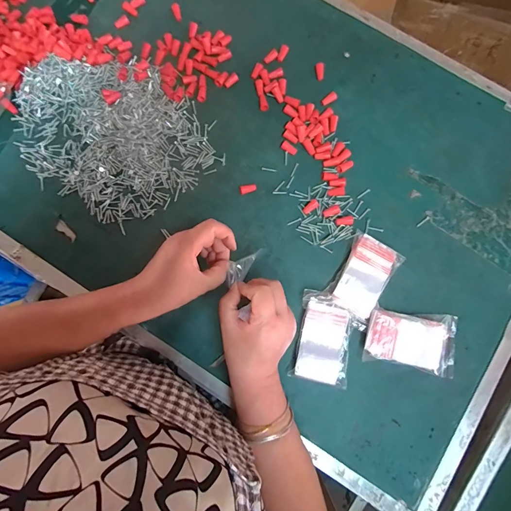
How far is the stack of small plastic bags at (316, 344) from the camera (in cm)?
40.5
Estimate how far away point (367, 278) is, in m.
0.408
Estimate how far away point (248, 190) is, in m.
0.439
